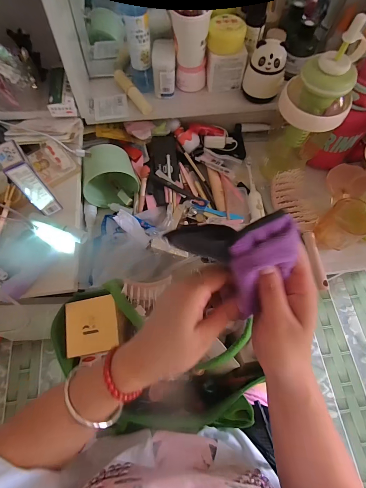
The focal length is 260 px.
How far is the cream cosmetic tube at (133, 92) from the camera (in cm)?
51.8
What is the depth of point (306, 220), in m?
0.48
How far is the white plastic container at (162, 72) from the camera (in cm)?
50.2
